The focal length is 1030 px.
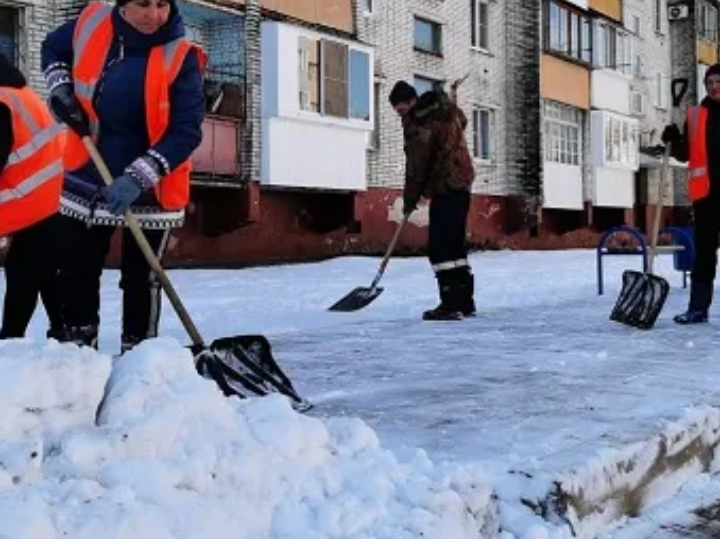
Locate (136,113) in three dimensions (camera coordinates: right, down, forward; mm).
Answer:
(-884, -621, 4086)

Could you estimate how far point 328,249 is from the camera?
1859 cm

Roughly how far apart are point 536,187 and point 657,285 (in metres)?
17.4

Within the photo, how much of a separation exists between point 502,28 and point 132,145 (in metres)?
21.3

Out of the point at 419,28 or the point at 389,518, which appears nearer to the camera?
the point at 389,518

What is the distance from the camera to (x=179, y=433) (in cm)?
243

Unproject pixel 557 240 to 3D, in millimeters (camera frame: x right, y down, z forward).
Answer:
(4918, -717, 25511)

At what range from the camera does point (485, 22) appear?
78.5ft

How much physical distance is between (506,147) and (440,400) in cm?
2069

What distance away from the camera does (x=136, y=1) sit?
3956 mm

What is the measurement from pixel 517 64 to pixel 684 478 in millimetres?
21810

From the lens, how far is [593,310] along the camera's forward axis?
8.57 metres

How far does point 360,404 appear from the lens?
4120 mm

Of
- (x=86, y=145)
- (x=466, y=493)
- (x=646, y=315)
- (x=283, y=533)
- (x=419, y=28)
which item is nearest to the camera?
(x=283, y=533)

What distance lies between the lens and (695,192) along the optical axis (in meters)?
7.28

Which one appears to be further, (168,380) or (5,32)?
(5,32)

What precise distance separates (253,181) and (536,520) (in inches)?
541

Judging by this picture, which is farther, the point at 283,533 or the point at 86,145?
the point at 86,145

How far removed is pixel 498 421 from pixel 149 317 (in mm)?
1507

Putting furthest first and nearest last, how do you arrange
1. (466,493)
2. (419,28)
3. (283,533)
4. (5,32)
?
1. (419,28)
2. (5,32)
3. (466,493)
4. (283,533)

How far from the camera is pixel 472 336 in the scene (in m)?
6.62

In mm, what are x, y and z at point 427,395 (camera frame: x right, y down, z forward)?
(284, 522, 4333)

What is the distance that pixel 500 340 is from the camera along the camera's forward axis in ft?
20.9
